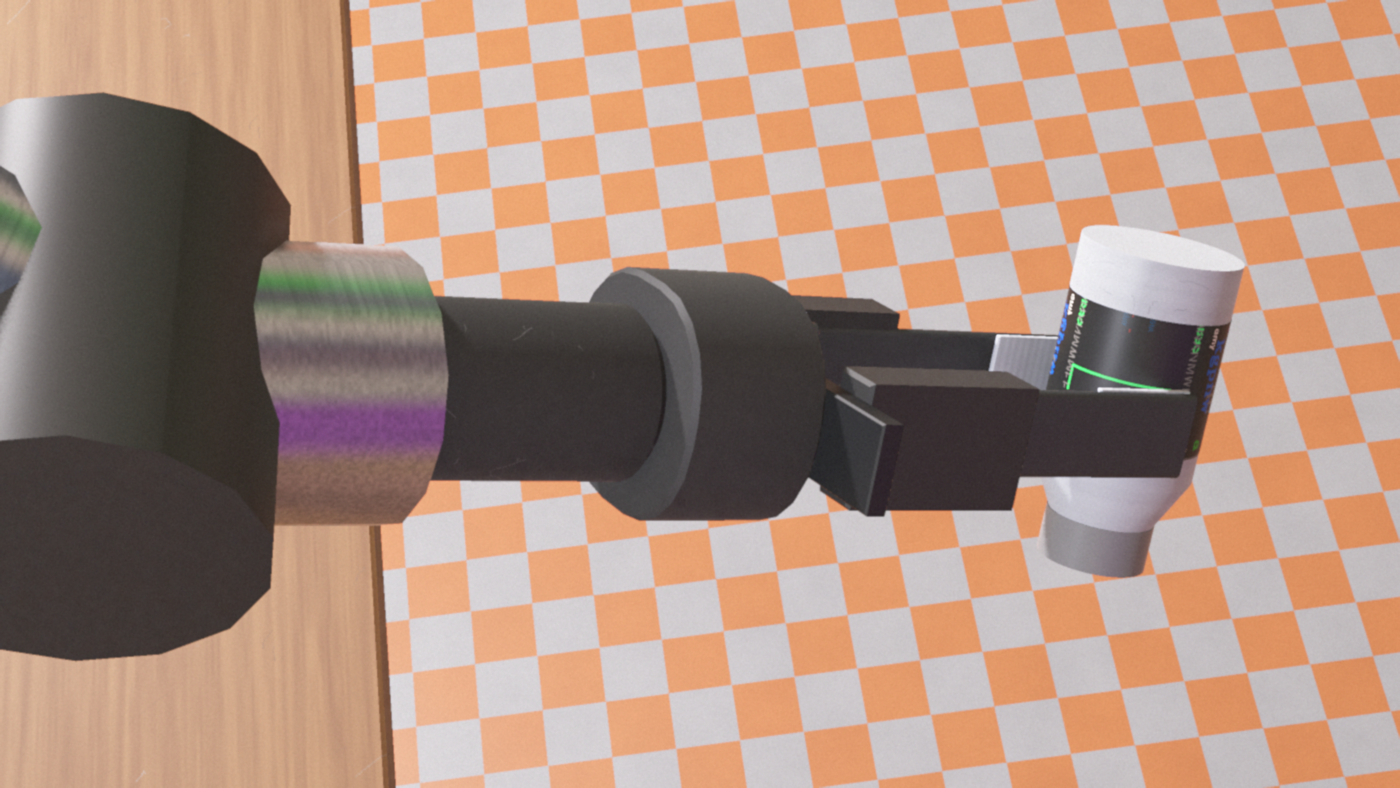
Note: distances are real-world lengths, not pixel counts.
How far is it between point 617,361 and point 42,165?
139mm

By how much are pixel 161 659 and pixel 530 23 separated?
1461 millimetres

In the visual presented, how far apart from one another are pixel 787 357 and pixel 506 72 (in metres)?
1.871

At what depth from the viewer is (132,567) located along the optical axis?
548 mm

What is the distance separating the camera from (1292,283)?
226.5 cm

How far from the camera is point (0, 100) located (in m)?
1.314

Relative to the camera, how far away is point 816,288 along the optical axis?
7.509 feet

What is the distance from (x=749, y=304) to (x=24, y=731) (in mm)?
574

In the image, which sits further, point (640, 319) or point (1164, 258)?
point (1164, 258)

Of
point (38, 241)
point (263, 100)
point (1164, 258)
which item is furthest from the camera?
point (263, 100)

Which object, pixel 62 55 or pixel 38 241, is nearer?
pixel 38 241

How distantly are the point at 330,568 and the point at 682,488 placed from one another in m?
0.544

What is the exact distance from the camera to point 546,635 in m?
2.093

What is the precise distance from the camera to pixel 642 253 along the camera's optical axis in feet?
7.619

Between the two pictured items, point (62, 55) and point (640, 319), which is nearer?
point (640, 319)

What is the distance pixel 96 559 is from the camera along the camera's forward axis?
54.5 cm

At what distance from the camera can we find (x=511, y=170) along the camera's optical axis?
7.837 feet

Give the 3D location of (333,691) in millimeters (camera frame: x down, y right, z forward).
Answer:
(124, -153, 1101)

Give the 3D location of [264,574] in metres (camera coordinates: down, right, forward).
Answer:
(0.038, -0.091, 0.552)

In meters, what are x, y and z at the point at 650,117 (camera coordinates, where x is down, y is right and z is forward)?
(-0.253, -0.045, 2.419)

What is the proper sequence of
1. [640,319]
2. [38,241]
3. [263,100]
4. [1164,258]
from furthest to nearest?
[263,100] → [1164,258] → [640,319] → [38,241]

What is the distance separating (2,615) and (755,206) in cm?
181.2

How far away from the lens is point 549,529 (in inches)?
84.76
